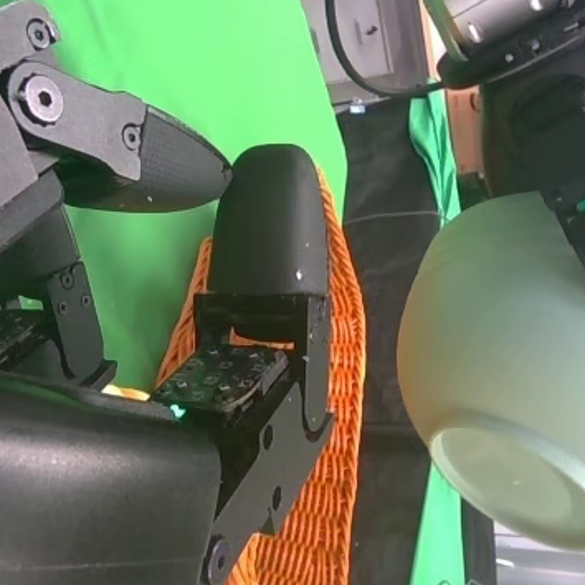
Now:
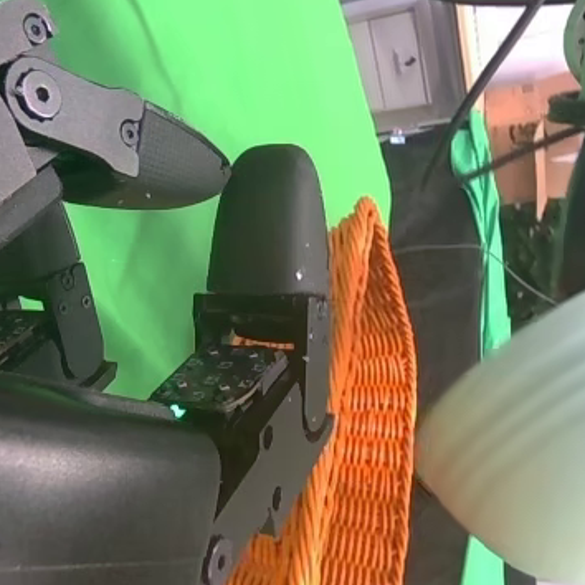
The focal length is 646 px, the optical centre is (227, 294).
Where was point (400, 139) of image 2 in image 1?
[360, 108]
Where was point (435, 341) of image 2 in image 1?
[393, 306]
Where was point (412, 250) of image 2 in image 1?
[369, 218]
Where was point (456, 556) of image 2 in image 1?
[414, 510]
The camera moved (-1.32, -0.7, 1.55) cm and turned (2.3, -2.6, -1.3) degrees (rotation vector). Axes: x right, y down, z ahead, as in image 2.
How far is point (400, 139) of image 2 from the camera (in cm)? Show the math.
In image 1: (360, 108)
Lens distortion: small
With the camera's turn undone = (360, 108) rotated by (-2.3, 2.6, 1.3) degrees = (393, 137)
Disparity in x = 393 - 400 = -7 px, too small to triangulate
Depth by eye ≈ 129.1 cm
